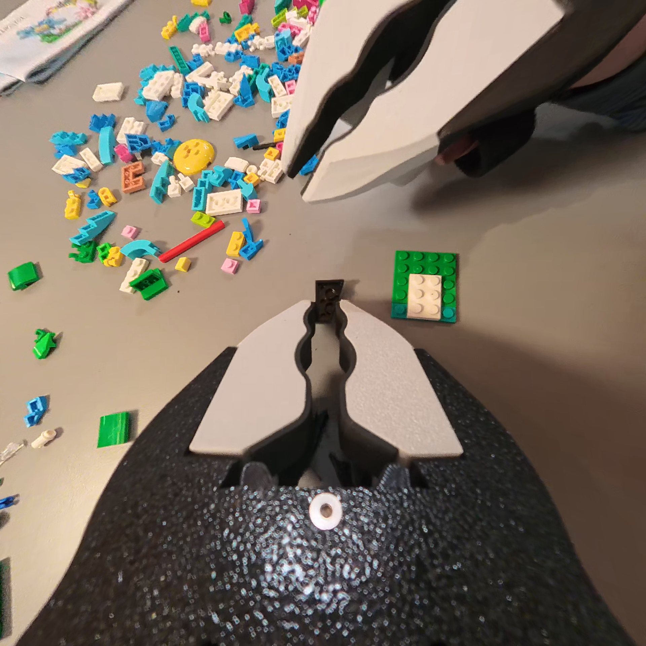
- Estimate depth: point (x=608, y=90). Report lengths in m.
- Approximately 0.128 metres.
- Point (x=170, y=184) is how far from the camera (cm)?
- Approximately 19.8 centimetres.
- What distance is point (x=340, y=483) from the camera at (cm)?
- Approximately 12.6 centimetres.
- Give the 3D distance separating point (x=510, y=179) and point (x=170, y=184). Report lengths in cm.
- Approximately 22.8 centimetres.
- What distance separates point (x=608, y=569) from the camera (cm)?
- Approximately 10.4 centimetres.
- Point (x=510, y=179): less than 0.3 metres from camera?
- Yes.
